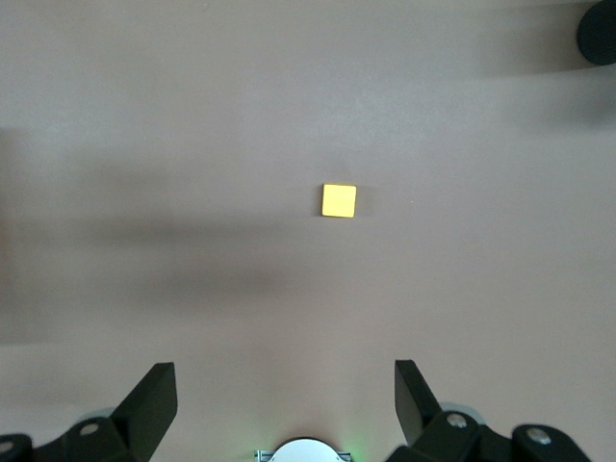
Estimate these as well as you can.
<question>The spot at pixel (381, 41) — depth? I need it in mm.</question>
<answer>587mm</answer>
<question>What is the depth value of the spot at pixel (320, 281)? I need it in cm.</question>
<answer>66.4cm</answer>
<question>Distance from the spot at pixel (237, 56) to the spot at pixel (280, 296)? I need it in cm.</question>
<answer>41.0cm</answer>
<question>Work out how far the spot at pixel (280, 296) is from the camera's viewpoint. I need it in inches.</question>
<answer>26.4in</answer>
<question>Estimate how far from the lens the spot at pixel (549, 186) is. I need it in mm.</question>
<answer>628mm</answer>
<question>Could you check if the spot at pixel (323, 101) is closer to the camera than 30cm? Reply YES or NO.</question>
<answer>NO</answer>
